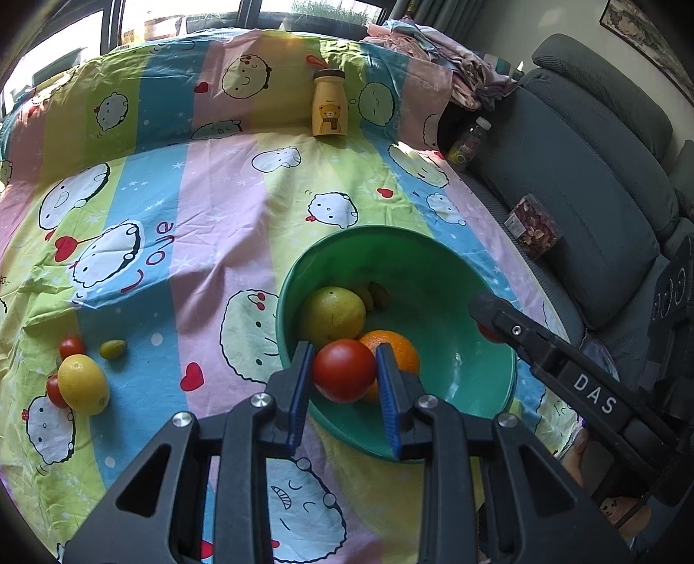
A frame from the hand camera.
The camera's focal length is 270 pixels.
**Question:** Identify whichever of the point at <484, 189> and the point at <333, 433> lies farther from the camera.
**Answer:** the point at <484, 189>

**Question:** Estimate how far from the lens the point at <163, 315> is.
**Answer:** roughly 8.2 inches

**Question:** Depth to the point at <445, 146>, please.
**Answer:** roughly 24.6 inches

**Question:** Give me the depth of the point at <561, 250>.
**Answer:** roughly 18.8 inches

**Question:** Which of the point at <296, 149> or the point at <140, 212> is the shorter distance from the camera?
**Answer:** the point at <140, 212>

